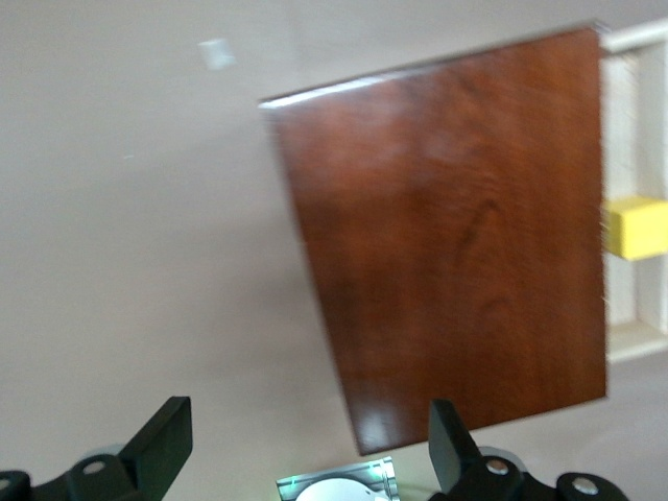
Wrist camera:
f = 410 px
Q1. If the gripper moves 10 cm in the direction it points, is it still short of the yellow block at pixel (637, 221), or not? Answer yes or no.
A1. yes

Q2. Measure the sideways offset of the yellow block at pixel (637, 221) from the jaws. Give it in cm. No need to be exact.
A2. right: 31

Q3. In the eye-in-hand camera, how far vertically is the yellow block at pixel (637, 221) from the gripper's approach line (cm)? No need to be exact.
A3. up: 7

